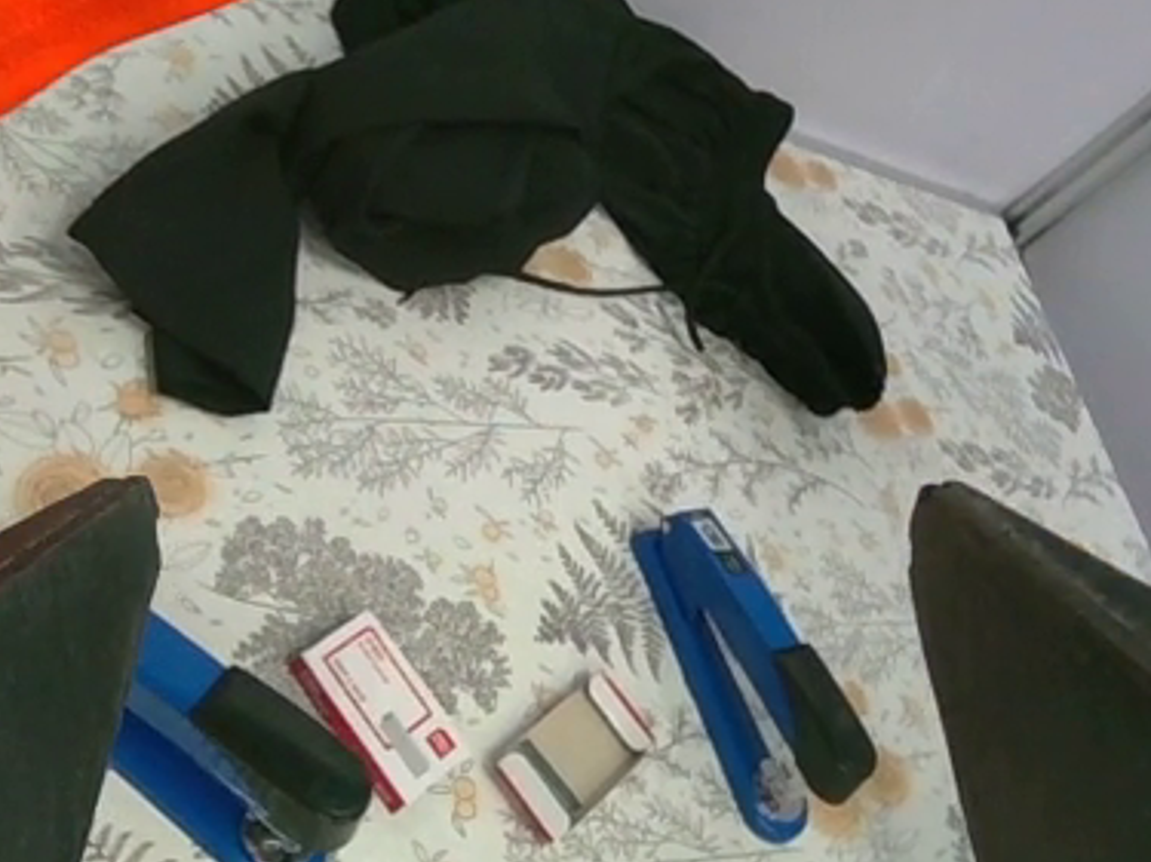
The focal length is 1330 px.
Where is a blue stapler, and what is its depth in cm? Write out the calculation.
Pixel: (716, 605)
Edges: (674, 513), (814, 793)
Size in pixels = √((814 - 674)² + (793 - 513)²) = 313 px
True size ≈ 14.0 cm
Depth = focal length · true size / size in pixels = 1330 · 14.0 / 313 = 59.5 cm
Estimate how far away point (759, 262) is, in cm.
75.9
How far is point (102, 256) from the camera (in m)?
0.528
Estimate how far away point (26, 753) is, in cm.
11.2
